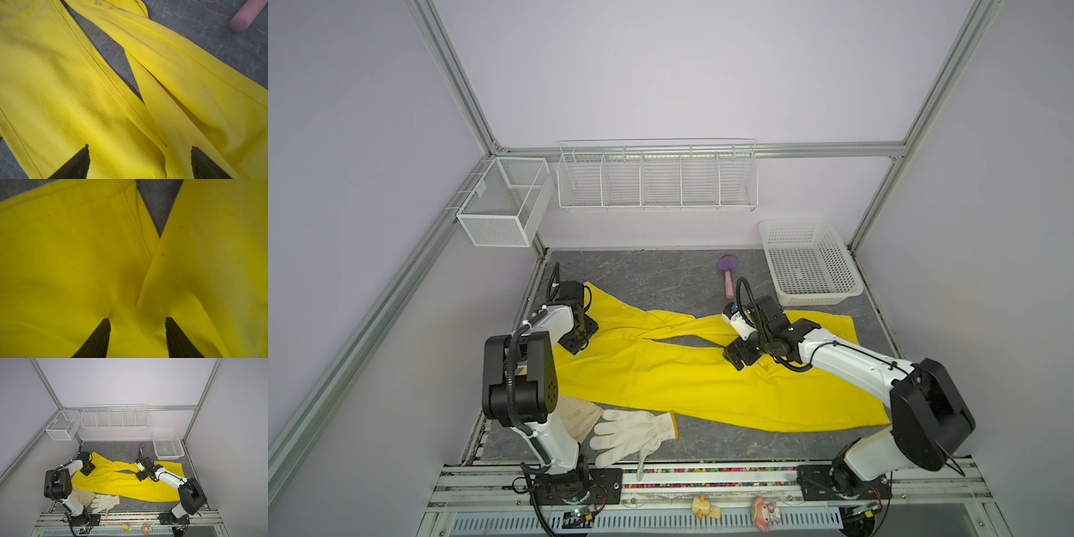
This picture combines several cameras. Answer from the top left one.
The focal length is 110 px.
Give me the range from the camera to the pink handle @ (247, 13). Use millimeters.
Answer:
161
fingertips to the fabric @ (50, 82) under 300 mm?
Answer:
Yes.
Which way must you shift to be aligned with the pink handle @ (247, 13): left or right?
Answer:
right
